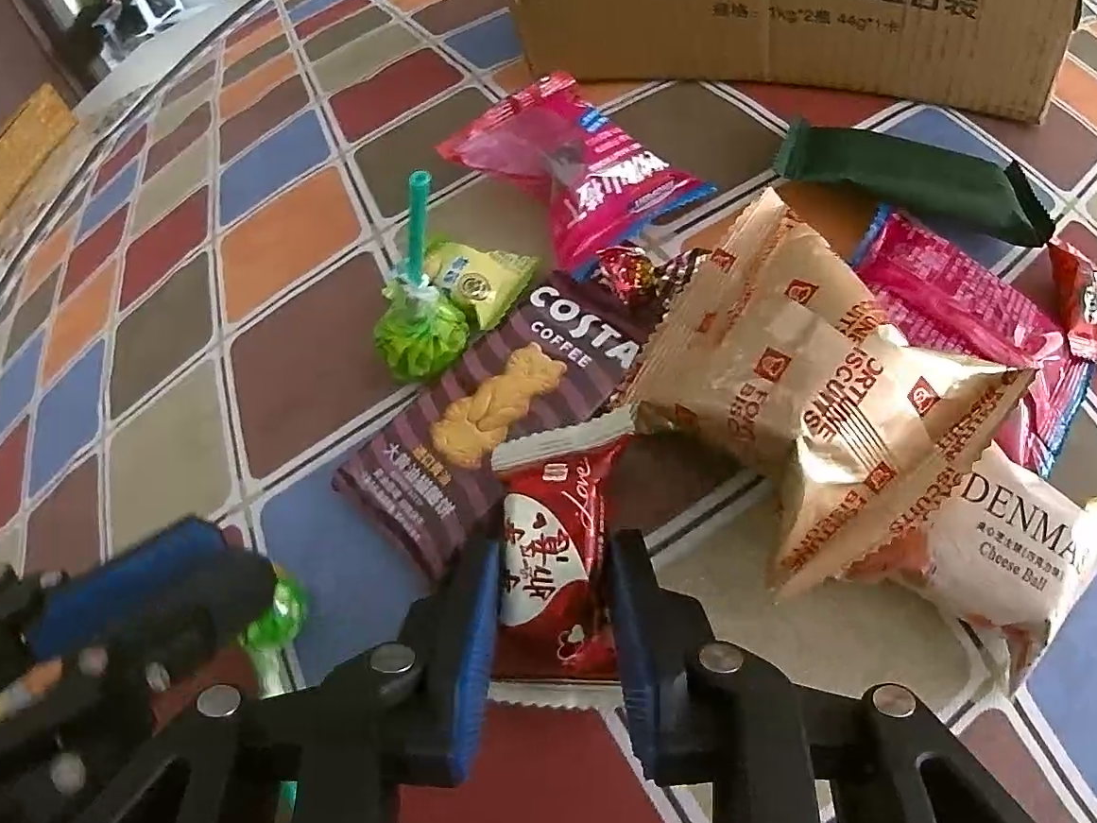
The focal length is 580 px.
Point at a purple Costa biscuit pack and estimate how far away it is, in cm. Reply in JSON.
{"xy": [489, 402], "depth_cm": 14.6}
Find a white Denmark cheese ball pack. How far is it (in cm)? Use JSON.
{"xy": [1009, 554], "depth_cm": 8.2}
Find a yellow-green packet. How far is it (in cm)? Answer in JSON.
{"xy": [480, 280], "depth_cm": 16.4}
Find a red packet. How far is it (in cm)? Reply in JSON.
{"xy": [551, 554], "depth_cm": 11.1}
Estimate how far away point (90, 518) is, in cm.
17.6
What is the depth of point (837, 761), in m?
0.06
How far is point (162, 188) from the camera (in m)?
0.30
